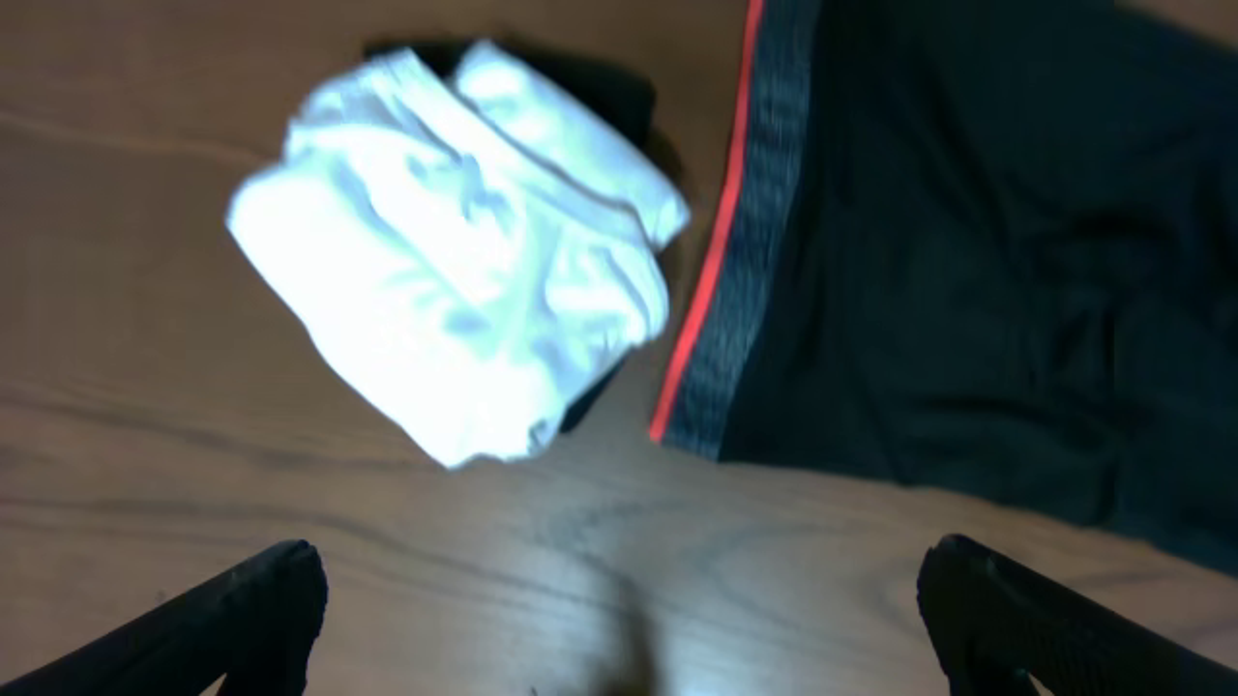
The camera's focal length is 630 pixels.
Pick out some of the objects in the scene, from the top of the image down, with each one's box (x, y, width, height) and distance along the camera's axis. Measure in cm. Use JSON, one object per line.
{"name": "dark cloth", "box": [663, 0, 575, 572], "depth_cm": 39.3}
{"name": "white crumpled cloth", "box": [228, 43, 461, 423], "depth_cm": 33.7}

